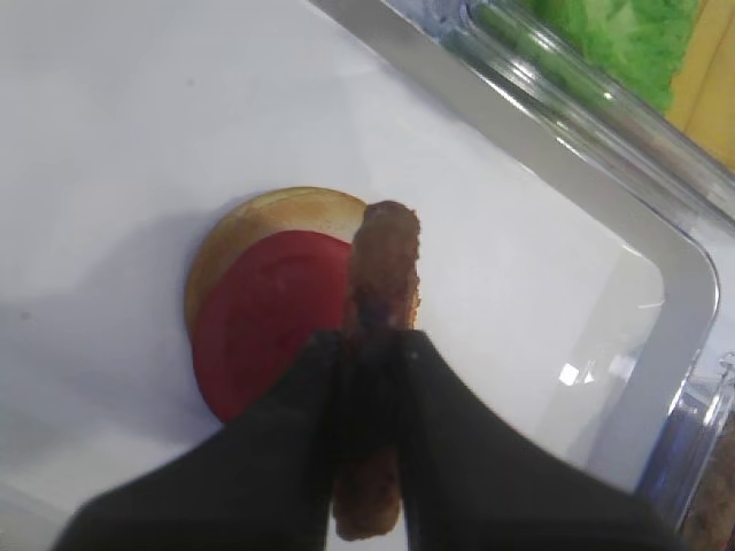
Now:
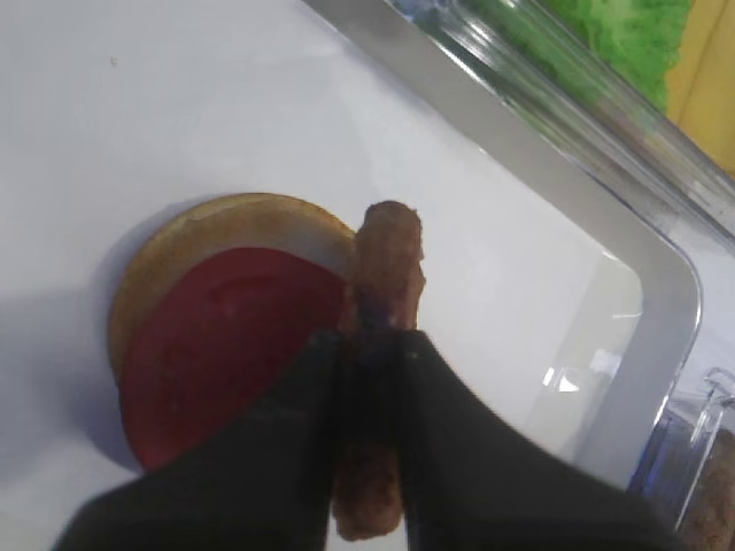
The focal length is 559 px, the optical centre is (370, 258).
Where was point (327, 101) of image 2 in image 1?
[366, 111]
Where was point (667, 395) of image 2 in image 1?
[685, 380]
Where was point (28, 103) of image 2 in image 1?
[126, 115]
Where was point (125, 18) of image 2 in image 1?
[202, 47]
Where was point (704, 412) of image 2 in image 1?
[718, 394]
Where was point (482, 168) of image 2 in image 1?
[505, 169]
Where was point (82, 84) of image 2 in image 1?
[167, 100]
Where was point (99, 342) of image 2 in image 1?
[176, 309]
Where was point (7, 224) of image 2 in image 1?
[108, 211]
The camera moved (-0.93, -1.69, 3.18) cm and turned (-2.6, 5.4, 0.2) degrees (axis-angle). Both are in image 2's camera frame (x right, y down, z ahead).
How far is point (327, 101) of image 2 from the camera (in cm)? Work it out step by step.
In image 1: (366, 111)
Lens distortion: small
Corrected for the turn = (366, 111) rotated by (2.6, -5.4, -0.2) degrees = (312, 83)
Disparity in y = 83 - 101 = -18 px
Pixels from centre = 83 - 258 = -175 px
Depth = (focal length · move down - pixels from centre · move ahead) / disparity = (559 · (-1.69) - (-175) · 3.18) / (-18) = (-944.71 - (-556.5)) / (-18) = -388.21 / (-18) = 21.6 cm
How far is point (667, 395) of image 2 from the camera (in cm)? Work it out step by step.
In image 1: (685, 380)
Lens distortion: small
Corrected for the turn = (685, 380) rotated by (2.6, -5.4, -0.2) degrees = (617, 348)
Disparity in x = 617 - 667 = -50 px
Pixels from centre = 617 - 370 = 247 px
Depth = (focal length · move right - pixels from centre · move ahead) / disparity = (559 · (-0.93) - 247 · 3.18) / (-50) = (-519.87 - 785.46) / (-50) = -1305.33 / (-50) = 26.1 cm
